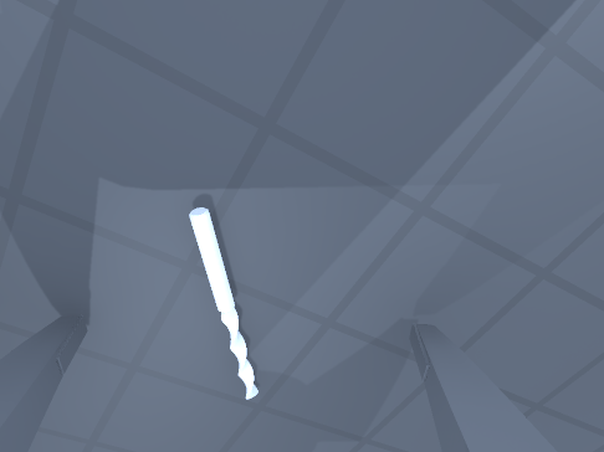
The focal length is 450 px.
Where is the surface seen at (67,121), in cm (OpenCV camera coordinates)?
(-5.6, -2.5, 10.8)

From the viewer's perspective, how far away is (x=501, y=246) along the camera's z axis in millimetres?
135

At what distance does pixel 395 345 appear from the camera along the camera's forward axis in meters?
0.15

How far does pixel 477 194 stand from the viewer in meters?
0.12

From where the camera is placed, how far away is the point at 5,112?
10.6cm

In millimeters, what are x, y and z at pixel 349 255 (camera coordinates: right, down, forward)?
(14, 9, 133)

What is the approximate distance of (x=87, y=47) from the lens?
0.10 meters

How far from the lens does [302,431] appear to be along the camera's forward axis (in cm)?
17.8

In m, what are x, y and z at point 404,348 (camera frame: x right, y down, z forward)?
(0.036, 0.043, 0.156)

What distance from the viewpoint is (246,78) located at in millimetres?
105

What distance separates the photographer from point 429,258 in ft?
0.45

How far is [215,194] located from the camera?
12.0 cm
